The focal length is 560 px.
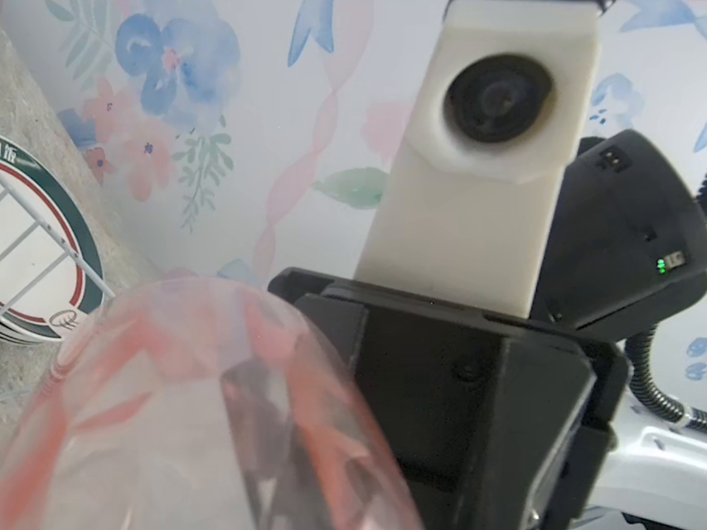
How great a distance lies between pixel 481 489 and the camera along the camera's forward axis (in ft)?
0.41

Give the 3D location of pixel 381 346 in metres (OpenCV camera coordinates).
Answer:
(0.006, 0.022, 0.162)

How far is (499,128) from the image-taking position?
15.3 cm

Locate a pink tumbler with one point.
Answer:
(187, 503)

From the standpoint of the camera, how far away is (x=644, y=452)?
34.2 cm

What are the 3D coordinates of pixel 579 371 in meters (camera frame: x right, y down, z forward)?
(0.051, 0.025, 0.155)

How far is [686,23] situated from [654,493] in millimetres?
442

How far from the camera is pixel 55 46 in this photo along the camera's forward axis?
62.9cm

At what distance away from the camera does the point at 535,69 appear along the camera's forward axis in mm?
147

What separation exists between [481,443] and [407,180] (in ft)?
0.21

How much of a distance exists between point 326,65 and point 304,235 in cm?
18.0

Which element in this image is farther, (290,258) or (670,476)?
(290,258)

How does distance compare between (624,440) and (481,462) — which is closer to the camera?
(481,462)

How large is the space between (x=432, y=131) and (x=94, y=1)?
0.62 meters

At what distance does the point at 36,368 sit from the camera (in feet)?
1.30

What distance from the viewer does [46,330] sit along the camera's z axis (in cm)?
37.3

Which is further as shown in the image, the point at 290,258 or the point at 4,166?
the point at 290,258

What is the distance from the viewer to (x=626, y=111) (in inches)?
25.99
